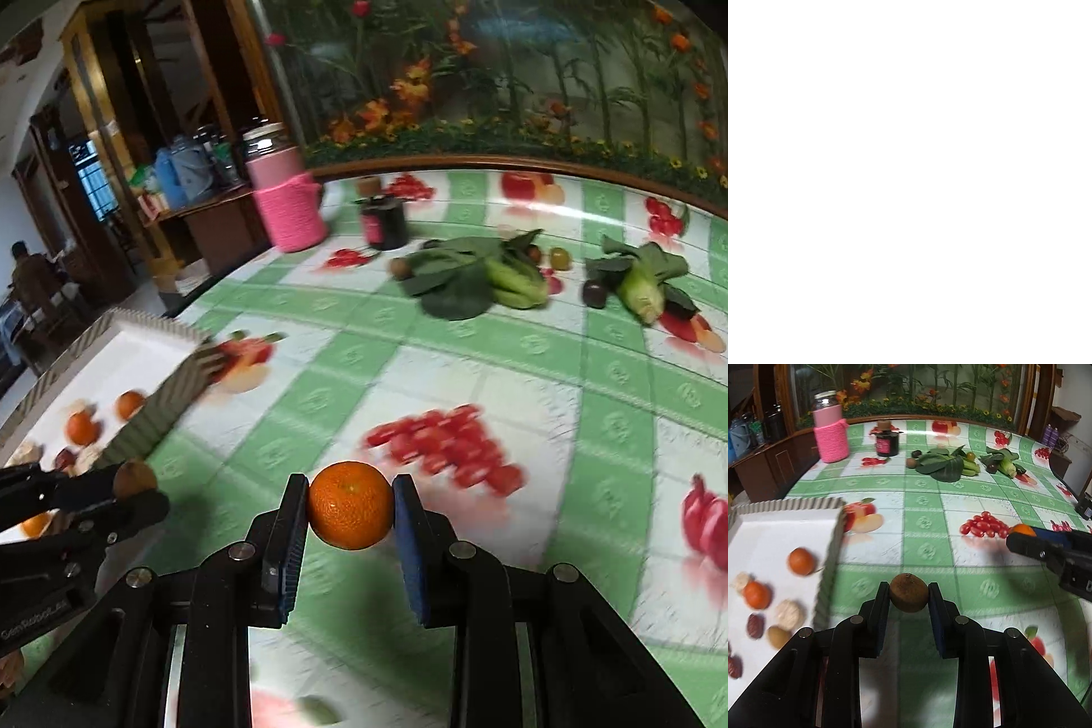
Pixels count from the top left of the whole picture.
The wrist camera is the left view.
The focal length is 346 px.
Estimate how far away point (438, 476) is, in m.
0.176
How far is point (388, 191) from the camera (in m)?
0.475
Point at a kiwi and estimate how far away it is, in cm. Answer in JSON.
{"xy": [134, 478], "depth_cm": 14.9}
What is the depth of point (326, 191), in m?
0.534
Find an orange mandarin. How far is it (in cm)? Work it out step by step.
Position in the image: (351, 504)
Opposite edges: (351, 460), (351, 551)
Span in pixels = 551 - 460 = 91 px
Actual span ≈ 3.0 cm
Depth = focal length · actual span / span in pixels = 346 · 3.0 / 91 = 11.4 cm
